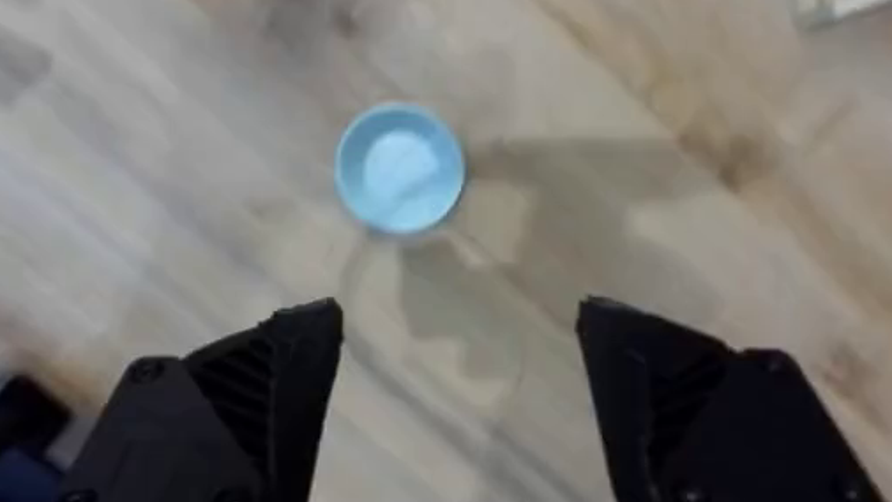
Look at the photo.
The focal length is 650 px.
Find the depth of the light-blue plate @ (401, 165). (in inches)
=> Depth: 15.6 in.
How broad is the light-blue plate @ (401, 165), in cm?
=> Just about 7.7 cm.
